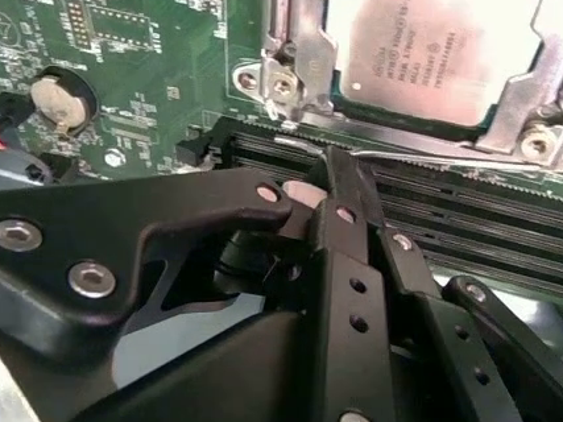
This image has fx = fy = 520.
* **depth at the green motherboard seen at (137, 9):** 152 mm
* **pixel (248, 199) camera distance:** 108 mm
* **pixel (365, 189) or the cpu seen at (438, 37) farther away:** Pixel (365, 189)
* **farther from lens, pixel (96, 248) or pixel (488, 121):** Pixel (488, 121)
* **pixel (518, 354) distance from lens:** 103 mm
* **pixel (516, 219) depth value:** 159 mm
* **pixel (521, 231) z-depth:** 161 mm
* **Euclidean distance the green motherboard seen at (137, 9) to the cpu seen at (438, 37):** 87 mm
